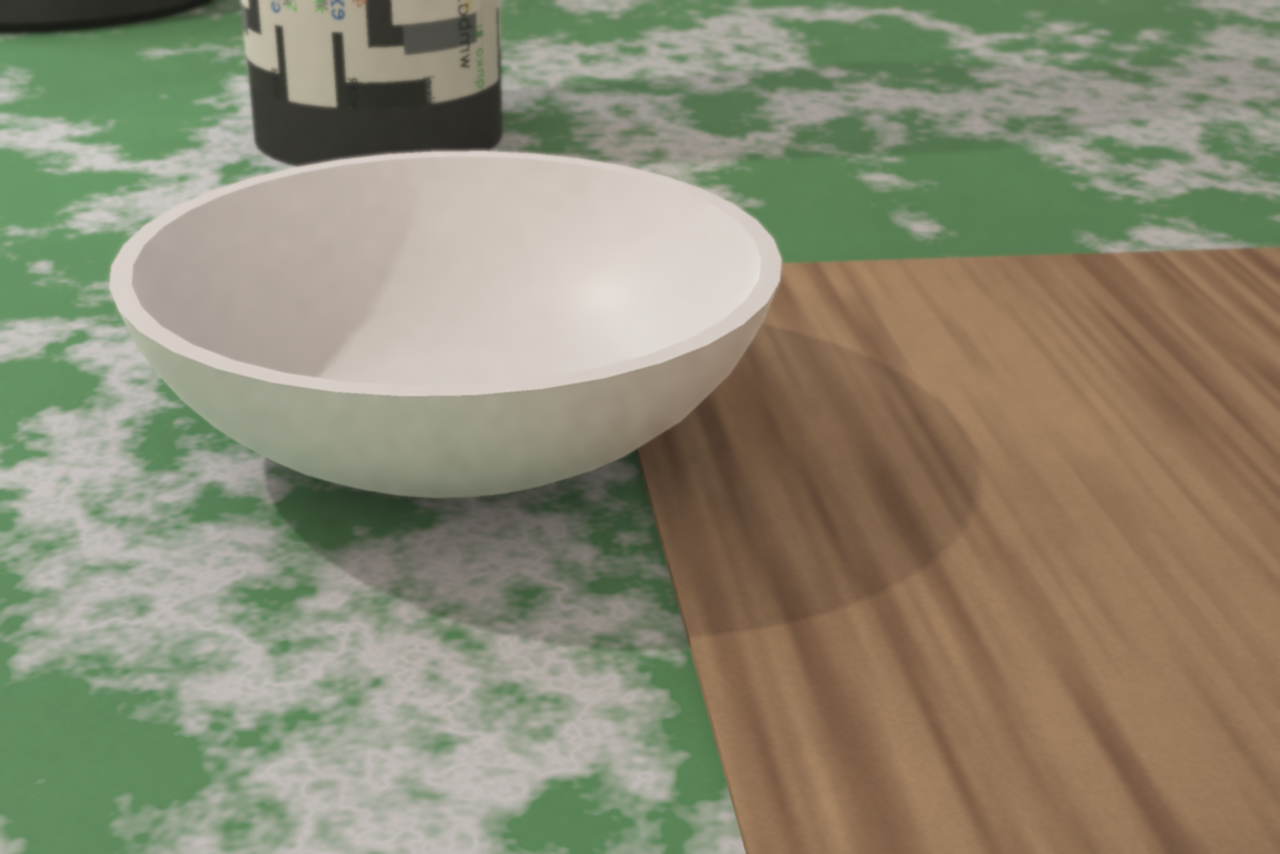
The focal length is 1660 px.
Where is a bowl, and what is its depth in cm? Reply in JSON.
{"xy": [447, 314], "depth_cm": 28.0}
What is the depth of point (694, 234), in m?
0.268
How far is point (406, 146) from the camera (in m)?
0.368
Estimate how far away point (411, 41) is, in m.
0.358
